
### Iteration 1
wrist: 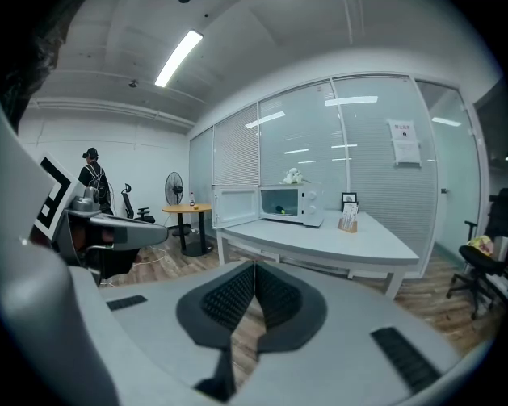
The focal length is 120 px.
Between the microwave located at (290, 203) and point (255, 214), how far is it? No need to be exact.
About 1 ft.
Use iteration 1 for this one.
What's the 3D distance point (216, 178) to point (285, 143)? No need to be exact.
Estimated: 5 ft.

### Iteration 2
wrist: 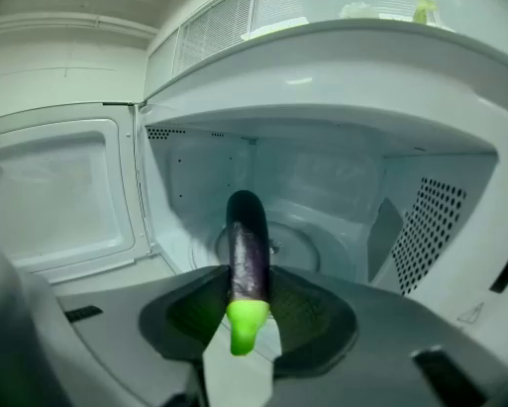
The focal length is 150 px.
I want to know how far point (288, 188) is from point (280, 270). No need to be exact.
I get 1 ft.
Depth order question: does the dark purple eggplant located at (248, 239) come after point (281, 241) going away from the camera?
No

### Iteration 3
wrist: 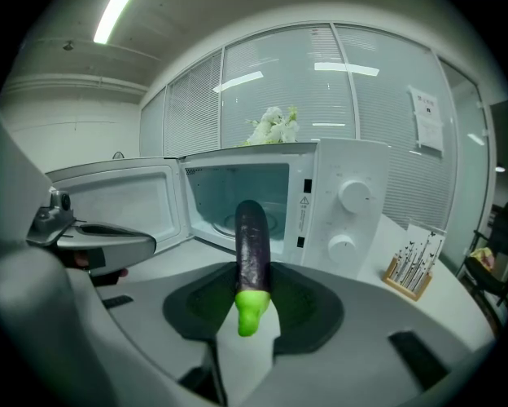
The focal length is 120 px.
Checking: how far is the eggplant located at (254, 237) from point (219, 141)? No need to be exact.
roughly 4 ft
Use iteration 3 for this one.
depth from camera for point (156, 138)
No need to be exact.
5 ft from the camera.
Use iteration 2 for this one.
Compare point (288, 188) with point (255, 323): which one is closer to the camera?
Point (255, 323).
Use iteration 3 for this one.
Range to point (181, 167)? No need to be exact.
The depth is 1 ft.
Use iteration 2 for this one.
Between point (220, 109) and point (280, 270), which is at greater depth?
Point (280, 270) is farther.
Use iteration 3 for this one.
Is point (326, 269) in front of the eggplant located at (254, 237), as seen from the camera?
No
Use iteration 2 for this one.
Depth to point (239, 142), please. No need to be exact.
About 1 ft.
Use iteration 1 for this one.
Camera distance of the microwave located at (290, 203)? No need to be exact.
Looks like 3 ft.
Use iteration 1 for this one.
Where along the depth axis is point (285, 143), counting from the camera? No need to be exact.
It's 5 ft away.
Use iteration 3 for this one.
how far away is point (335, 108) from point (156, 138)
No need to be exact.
roughly 7 ft
